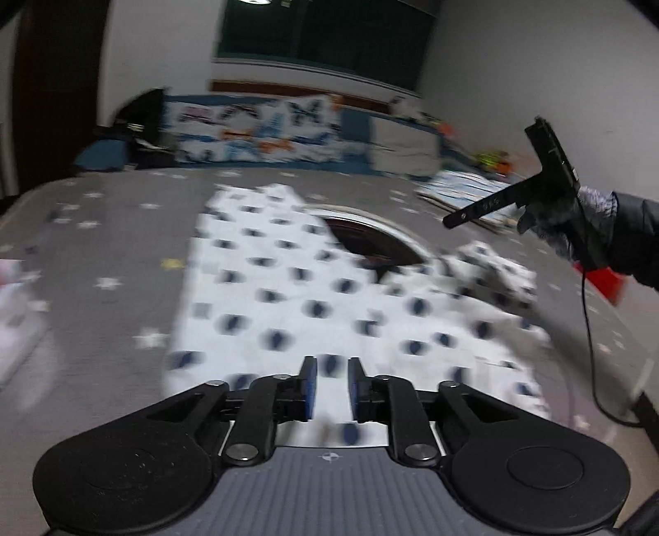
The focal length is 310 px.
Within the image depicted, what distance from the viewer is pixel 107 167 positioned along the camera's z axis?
0.96 m

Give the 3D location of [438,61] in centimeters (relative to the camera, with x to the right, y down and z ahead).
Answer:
(105.5, -226.0, 227.8)

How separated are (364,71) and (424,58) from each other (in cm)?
72.8

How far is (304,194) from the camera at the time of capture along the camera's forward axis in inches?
19.48

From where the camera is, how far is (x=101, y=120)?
137.0 cm

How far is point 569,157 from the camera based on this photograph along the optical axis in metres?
1.40

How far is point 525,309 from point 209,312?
0.39 metres

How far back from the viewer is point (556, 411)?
0.23 m

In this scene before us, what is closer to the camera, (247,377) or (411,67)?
(247,377)

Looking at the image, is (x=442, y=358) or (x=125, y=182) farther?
(x=125, y=182)

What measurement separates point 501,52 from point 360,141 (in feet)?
4.92

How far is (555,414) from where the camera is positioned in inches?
9.01

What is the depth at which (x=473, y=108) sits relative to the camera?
2.07 metres

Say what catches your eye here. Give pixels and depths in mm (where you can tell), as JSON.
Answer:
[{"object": "grey star-patterned cover", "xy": [103, 247], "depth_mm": 283}, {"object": "black cable", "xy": [591, 350]}]

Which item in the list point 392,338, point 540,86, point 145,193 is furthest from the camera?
point 540,86

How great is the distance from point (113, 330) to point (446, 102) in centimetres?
303.6

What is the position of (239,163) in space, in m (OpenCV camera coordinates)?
(-0.513, -0.696, 1.546)

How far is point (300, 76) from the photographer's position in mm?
2068
